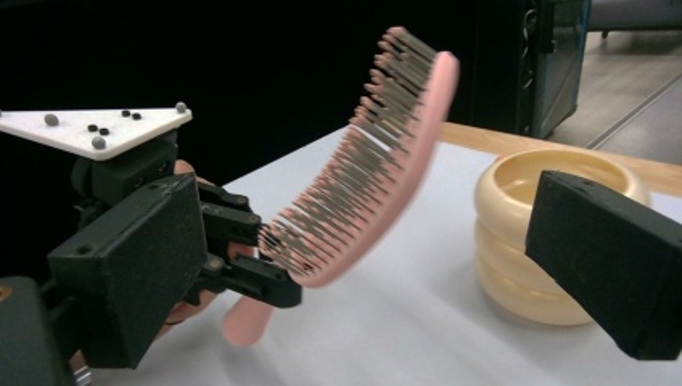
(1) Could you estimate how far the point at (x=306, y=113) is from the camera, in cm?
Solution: 130.3 centimetres.
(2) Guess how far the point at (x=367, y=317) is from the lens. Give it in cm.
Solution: 29.2 centimetres.
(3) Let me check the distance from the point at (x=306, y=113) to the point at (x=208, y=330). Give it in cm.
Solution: 107.5 centimetres.
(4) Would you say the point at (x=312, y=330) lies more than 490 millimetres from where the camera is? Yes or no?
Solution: No.
